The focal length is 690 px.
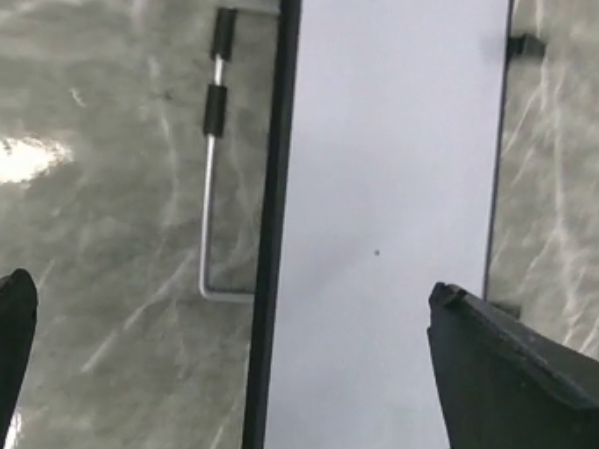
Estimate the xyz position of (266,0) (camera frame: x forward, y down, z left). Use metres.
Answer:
(0.353, -0.116, 0.018)

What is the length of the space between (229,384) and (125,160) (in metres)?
0.128

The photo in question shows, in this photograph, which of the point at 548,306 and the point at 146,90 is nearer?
the point at 146,90

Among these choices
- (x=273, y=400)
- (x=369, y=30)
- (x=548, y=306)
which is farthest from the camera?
(x=548, y=306)

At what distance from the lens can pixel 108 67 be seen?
33.0 centimetres

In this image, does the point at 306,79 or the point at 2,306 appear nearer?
the point at 2,306

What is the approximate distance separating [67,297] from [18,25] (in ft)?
0.434

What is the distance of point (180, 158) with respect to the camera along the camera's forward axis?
1.130 ft

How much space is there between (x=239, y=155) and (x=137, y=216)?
6.1 centimetres

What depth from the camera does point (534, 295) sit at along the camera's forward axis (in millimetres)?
419

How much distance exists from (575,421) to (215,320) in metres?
0.285

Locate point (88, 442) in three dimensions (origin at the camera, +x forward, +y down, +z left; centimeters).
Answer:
(33.8, 10.9, 10.5)

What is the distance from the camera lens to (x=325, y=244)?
0.233 m

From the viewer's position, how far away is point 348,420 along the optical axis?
255mm

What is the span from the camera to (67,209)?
1.075ft

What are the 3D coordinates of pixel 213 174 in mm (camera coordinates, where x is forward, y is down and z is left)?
(350, -26, 44)

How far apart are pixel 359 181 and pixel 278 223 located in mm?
50

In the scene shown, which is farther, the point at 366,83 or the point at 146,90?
the point at 146,90

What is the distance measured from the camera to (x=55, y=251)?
1.074 ft

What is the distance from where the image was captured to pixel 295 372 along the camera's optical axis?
0.223 meters

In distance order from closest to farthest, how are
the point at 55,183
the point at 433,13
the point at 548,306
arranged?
the point at 433,13, the point at 55,183, the point at 548,306

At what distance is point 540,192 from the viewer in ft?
1.365

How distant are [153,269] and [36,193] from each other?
6.8cm
